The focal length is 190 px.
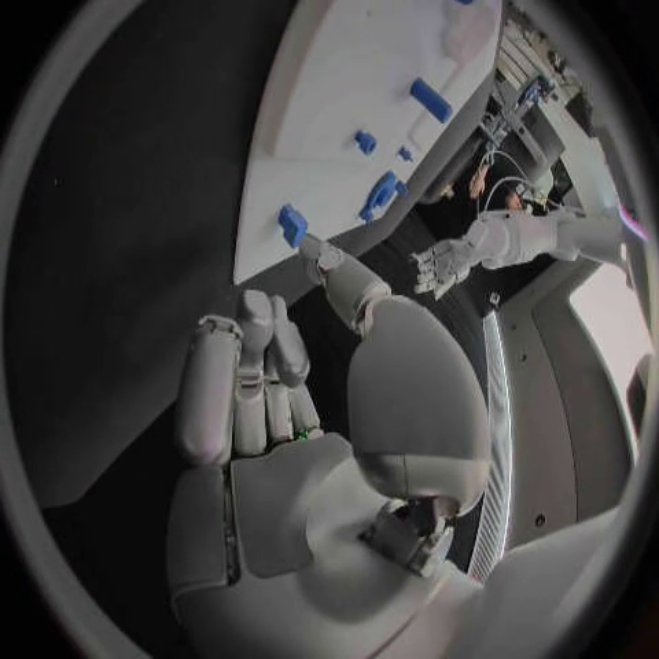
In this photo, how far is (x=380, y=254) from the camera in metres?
1.290

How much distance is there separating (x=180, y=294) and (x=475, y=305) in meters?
3.237

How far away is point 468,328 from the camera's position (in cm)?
173.5

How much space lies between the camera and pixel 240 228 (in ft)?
0.397

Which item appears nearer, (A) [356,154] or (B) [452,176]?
(A) [356,154]

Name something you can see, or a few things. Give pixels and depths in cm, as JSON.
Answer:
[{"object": "small blue block", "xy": [291, 225], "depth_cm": 13.6}]

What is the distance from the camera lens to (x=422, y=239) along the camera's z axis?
6.240 feet

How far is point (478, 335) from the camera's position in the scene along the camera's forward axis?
6.138 feet

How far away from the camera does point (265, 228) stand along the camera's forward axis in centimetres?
14.4

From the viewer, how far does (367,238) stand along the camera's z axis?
0.501m

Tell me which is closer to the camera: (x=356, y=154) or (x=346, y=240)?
(x=356, y=154)

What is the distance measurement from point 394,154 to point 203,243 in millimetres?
252

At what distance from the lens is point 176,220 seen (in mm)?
78

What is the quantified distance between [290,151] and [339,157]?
53 mm

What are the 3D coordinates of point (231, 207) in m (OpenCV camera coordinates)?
(-0.064, -0.066, 0.107)

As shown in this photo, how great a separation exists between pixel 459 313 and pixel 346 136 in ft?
7.082

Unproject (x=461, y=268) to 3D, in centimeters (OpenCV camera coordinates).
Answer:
(29.8, -10.5, 33.1)

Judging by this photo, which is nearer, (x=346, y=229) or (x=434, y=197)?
(x=346, y=229)
